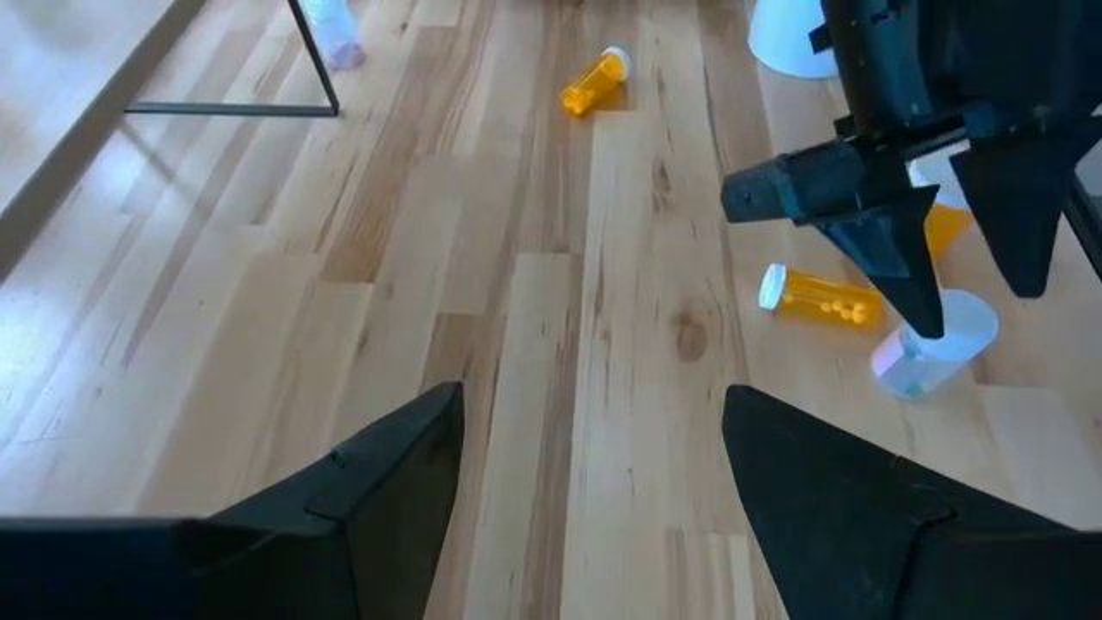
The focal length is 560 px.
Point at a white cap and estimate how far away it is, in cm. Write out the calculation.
Position in the image: (770, 291)
Edge pixels: (766, 309), (777, 264)
Span in the image = √((777 - 766)² + (309 - 264)²) = 46 px
Actual span ≈ 2.8 cm
Distance = focal length × actual span / span in the image = 560 × 2.8 / 46 = 34.1 cm
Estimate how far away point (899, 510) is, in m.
0.062
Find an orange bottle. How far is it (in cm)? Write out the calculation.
Position in the image: (610, 69)
Edge pixels: (567, 111), (626, 55)
Span in the image = √((626 - 567)² + (111 - 55)²) = 81 px
Actual span ≈ 6.7 cm
Distance = focal length × actual span / span in the image = 560 × 6.7 / 81 = 46.3 cm
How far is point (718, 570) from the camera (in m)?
0.268
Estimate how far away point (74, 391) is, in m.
0.329
